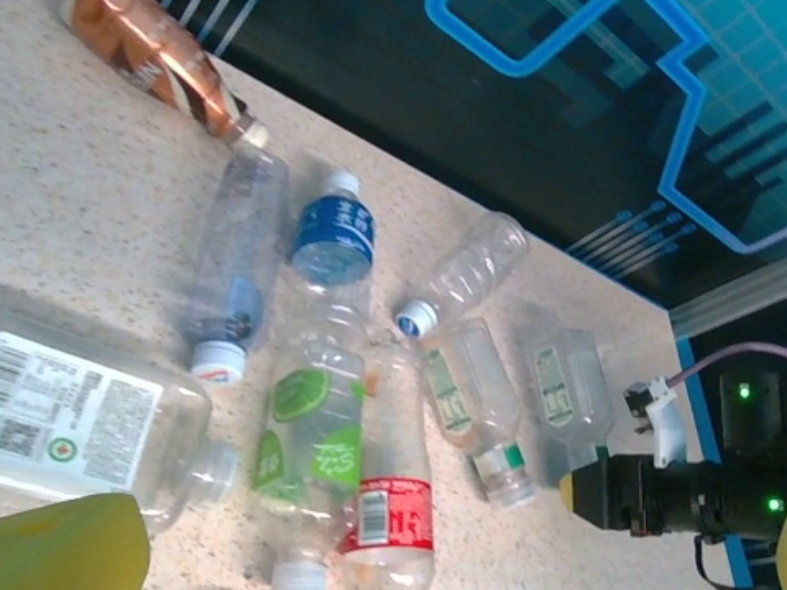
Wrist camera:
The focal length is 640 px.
**Question:** Considering only the white barcode label at (48, 423) and the blue-labelled bottle at (332, 253), is the blue-labelled bottle at (332, 253) in the background or the foreground?
**Answer:** the background

**Question:** In a mirror-image copy of the picture, is the blue-labelled bottle at (332, 253) farther left than the white barcode label at (48, 423)?
**Answer:** yes

**Question:** Using only one horizontal arrow key, which one, left or right, walks a crosshair from the white barcode label at (48, 423) onto the green label at (337, 460)?
**Answer:** right

**Question:** If a radar at the camera scanned the scene, which of the blue-labelled bottle at (332, 253) or the white barcode label at (48, 423) would give the longer echo delay?
**Answer:** the blue-labelled bottle

**Question:** If pixels are streamed from the bottom row upward, does the white barcode label at (48, 423) arrive after the blue-labelled bottle at (332, 253)?
**Answer:** no

**Question:** If this image loads line by line from the top down, which of the white barcode label at (48, 423) or the blue-labelled bottle at (332, 253) appears on screen first?
**Answer:** the blue-labelled bottle

